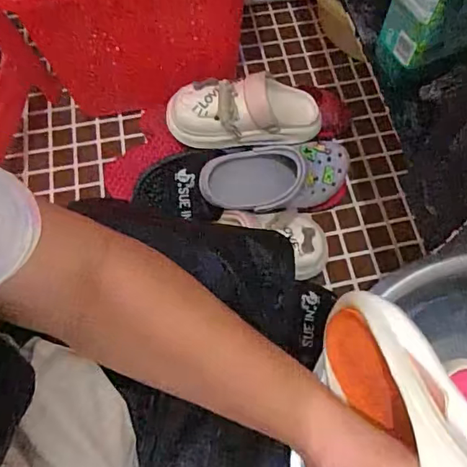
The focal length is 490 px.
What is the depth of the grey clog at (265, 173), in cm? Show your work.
Endpoints: (198, 184), (348, 174)
Actual span ≈ 23.2 cm
Span in pixels = sqrt((348 - 198)^2 + (184 - 174)^2) = 150 px
Depth = focal length * actual span / span in pixels = 490 * 23.2 / 150 = 75.8 cm
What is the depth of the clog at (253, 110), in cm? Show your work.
Endpoints: (165, 115), (318, 105)
Actual span ≈ 24.4 cm
Span in pixels = sqrt((318 - 165)^2 + (115 - 105)^2) = 153 px
Depth = focal length * actual span / span in pixels = 490 * 24.4 / 153 = 78.1 cm
